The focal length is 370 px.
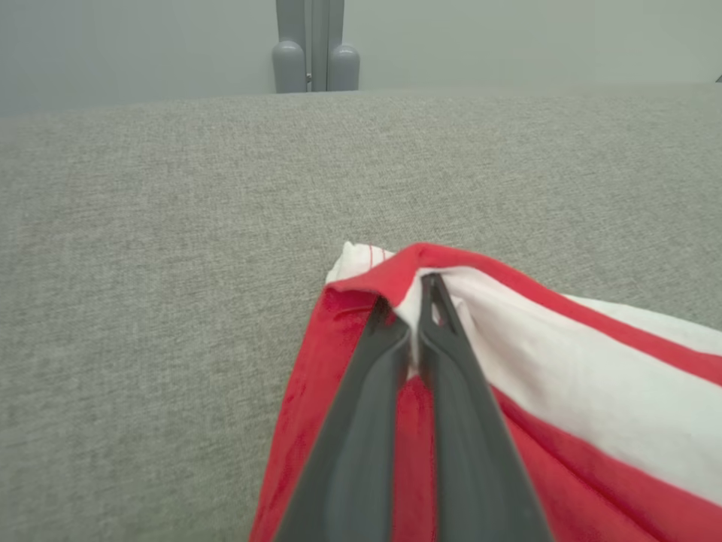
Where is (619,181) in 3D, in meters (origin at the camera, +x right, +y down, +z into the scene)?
(0.145, -0.051, 0.187)

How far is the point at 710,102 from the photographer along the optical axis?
0.265 meters

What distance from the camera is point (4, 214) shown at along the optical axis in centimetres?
14.8

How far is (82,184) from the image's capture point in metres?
0.159

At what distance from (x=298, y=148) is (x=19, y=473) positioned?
0.151 meters

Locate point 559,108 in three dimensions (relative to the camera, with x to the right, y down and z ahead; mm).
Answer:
(135, -111, 229)

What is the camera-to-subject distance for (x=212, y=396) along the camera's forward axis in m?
0.117

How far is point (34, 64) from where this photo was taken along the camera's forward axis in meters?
0.406

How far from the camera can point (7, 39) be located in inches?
14.98

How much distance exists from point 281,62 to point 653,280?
0.473 m

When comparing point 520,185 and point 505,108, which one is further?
point 505,108

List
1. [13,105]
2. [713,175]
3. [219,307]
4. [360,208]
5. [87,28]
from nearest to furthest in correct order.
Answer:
1. [219,307]
2. [360,208]
3. [713,175]
4. [87,28]
5. [13,105]

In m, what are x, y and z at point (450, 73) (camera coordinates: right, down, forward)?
(0.134, -0.297, 0.525)

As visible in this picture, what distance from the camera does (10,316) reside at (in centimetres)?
12.6

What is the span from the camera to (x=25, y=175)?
16.1 centimetres

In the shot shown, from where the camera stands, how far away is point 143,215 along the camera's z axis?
151mm

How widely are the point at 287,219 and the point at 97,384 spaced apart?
8.3 centimetres

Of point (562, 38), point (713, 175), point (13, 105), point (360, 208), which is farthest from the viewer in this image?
point (562, 38)

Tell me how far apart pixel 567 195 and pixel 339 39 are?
1.318 ft

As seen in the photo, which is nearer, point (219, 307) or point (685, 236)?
point (219, 307)

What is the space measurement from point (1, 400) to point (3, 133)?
13.3 cm

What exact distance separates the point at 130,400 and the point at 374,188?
0.390 feet

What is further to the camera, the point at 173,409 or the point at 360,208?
the point at 360,208
